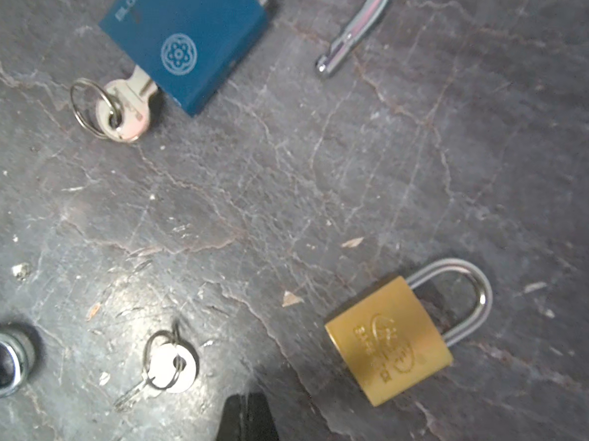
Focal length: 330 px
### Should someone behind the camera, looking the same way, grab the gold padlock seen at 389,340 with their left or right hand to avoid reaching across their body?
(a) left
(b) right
(b) right

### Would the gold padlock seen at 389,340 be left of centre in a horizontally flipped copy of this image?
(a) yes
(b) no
(a) yes

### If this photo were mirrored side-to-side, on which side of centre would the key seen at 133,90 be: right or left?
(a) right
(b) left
(a) right

